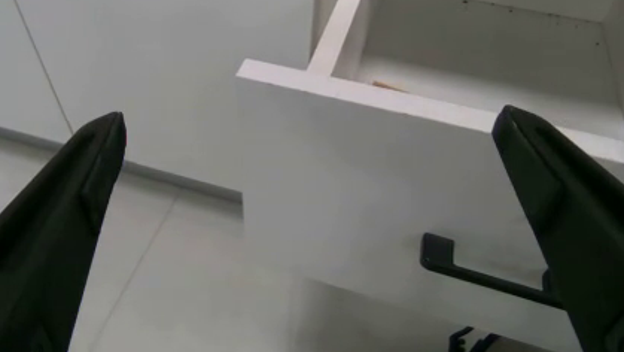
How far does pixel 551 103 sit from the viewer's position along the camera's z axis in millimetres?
546

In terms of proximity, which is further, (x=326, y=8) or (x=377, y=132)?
(x=326, y=8)

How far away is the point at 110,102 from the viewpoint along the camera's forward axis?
66.5cm

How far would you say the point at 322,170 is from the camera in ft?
1.070

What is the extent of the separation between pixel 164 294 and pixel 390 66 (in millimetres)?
474

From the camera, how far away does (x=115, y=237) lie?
31.05 inches

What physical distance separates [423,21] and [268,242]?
37.7 cm

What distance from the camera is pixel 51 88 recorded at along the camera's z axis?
679 millimetres

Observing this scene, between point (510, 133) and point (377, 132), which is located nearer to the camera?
point (510, 133)

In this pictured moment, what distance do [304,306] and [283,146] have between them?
0.473 m

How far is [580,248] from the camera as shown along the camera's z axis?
0.101m

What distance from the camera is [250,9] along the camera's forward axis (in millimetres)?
503

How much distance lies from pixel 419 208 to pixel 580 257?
0.228 meters

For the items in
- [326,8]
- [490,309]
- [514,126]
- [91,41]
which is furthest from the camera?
[91,41]

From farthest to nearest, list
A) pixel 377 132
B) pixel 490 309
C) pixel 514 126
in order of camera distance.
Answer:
pixel 490 309 > pixel 377 132 > pixel 514 126

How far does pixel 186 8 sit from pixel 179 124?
0.186m

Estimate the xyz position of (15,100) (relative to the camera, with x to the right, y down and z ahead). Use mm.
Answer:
(-463, -117, 721)

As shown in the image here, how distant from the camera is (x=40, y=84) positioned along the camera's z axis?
0.676 metres

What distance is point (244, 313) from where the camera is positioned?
729 mm

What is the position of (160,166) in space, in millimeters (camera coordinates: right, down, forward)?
(-237, -15, 741)

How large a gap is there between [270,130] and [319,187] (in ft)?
0.186

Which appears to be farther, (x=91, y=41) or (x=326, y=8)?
(x=91, y=41)

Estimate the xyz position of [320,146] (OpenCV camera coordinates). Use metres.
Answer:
(0.005, -0.019, 0.310)
